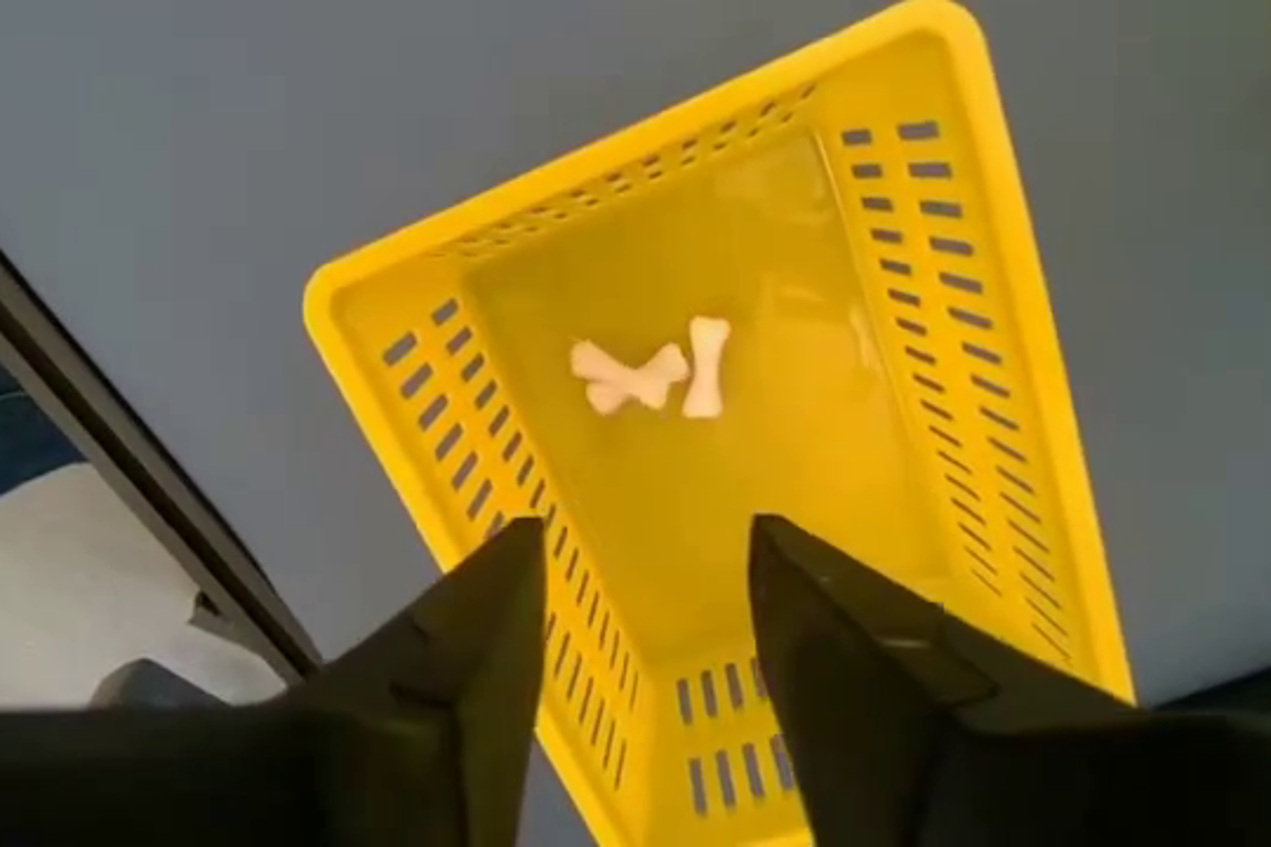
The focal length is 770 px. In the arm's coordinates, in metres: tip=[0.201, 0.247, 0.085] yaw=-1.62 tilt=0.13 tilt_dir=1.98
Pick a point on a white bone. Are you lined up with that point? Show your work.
White bone: pixel (709, 328)
Going straight down, the gripper lands at: (671, 362)
Gap right in the image ≈ 0.009 m
Gap up in the image ≈ 0.008 m
Image right, in the arm's axes = (cos(yaw), sin(yaw)) = (cos(-1.62), sin(-1.62)) = (-0.049, -0.999)
Image up, in the arm's axes = (-sin(yaw), cos(yaw)) = (0.999, -0.049)
Move = gap right × image right + gap up × image up = 0.009 × (-0.049, -0.999) + 0.008 × (0.999, -0.049) = (0.008, -0.009) m
New position = tip + move = (0.201, 0.247) + (0.008, -0.009) = (0.209, 0.238) m
Distance to move = √(0.008² + (-0.009)²) = 0.012 m
Lined up (within 0.02 m)? 0.012 < 0.02, so yes
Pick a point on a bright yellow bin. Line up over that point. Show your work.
Bright yellow bin: pixel (803, 208)
Going straight down, the gripper lands at: (671, 362)
Gap right in the image ≈ 0.028 m
Gap up in the image ≈ 0.035 m
Image right, in the arm's axes = (cos(yaw), sin(yaw)) = (cos(-1.62), sin(-1.62)) = (-0.049, -0.999)
Image up, in the arm's axes = (-sin(yaw), cos(yaw)) = (0.999, -0.049)
Move = gap right × image right + gap up × image up = 0.028 × (-0.049, -0.999) + 0.035 × (0.999, -0.049) = (0.034, -0.030) m
New position = tip + move = (0.201, 0.247) + (0.034, -0.030) = (0.235, 0.217) m
Distance to move = √(0.034² + (-0.030)²) = 0.045 m
Lined up before moving (within 0.02 m)? 0.045 ≥ 0.02, so no
